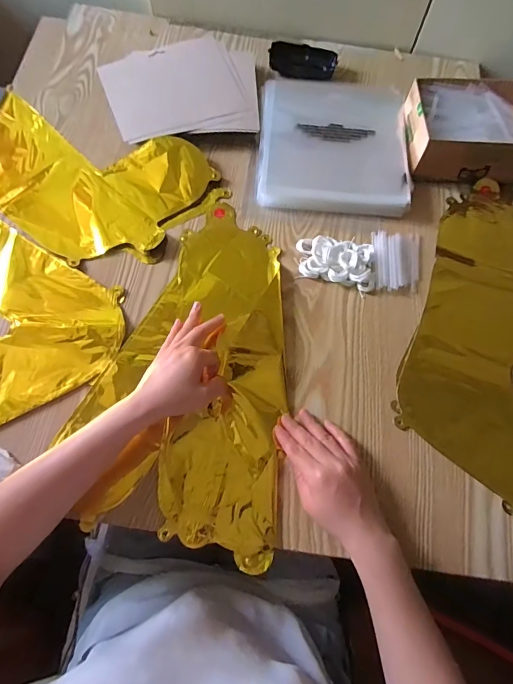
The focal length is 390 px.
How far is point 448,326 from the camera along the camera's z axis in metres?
0.507

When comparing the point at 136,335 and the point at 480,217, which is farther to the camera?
the point at 480,217

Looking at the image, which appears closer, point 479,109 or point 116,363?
point 116,363

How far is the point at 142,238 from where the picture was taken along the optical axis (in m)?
0.530

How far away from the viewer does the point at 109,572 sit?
55.7cm

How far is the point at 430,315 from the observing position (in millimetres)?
512

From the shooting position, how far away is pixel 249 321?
47.7 centimetres

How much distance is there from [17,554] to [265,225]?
1.538ft

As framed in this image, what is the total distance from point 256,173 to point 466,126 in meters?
0.299

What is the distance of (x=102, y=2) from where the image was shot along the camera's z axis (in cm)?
120.8

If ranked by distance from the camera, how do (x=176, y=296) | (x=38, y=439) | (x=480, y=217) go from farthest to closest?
(x=480, y=217) → (x=176, y=296) → (x=38, y=439)

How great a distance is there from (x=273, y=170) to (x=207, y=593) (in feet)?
1.791

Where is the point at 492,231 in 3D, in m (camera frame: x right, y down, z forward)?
(0.343, -0.161, 0.570)

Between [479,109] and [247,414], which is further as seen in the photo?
[479,109]

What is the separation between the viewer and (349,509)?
15.08 inches

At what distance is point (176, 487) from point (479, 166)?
604mm

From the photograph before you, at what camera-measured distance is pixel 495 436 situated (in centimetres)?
45.4

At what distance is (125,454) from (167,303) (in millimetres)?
190

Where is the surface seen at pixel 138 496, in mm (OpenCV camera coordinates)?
(-130, 170, 429)

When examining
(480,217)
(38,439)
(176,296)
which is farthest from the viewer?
(480,217)

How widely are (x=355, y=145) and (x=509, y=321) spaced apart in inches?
13.10

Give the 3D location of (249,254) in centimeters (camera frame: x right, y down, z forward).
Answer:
(-1.0, -11.8, 53.1)

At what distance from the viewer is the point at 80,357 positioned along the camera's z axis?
0.471 m
